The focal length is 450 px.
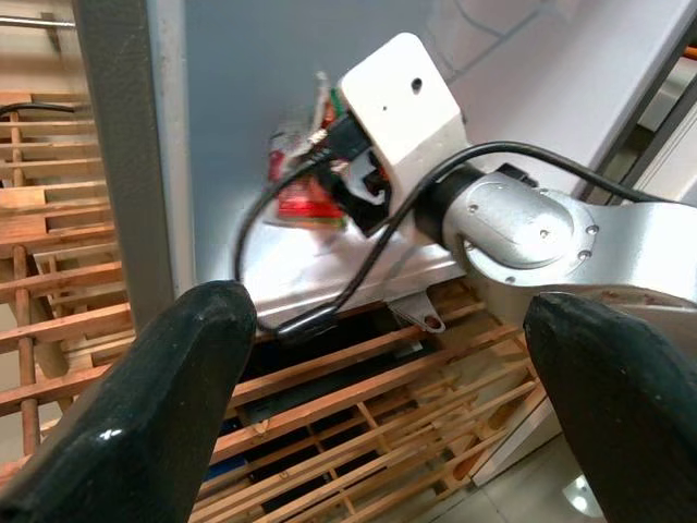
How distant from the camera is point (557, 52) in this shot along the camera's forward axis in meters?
0.40

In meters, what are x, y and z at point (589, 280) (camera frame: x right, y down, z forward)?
(0.103, 0.008, 0.188)

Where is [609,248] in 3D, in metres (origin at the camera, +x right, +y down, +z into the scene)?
(0.112, -0.006, 0.190)

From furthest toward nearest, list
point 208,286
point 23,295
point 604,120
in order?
1. point 604,120
2. point 23,295
3. point 208,286

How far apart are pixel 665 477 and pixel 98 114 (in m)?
0.20

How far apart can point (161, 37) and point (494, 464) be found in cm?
83.4

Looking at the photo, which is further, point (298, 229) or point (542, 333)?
point (298, 229)

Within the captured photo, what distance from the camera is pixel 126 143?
18.1 centimetres

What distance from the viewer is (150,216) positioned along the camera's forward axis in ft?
0.69

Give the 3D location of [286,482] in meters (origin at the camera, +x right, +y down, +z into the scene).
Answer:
(-0.067, 0.225, 0.449)

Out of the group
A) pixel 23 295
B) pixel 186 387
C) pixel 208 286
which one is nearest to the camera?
pixel 186 387

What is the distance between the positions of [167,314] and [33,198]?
0.37m

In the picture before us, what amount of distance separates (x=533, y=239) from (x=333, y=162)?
0.12 m

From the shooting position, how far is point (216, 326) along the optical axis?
7.9cm

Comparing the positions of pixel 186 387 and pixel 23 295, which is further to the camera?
pixel 23 295

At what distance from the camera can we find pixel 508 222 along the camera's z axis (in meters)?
0.21

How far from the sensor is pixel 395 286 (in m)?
0.37

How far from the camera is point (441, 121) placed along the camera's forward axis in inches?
8.84

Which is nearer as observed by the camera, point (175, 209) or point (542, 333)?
point (542, 333)

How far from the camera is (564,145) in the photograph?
41.3 centimetres

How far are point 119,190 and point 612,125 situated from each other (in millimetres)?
390

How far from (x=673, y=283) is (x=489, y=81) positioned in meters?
0.35

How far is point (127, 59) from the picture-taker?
16.0cm
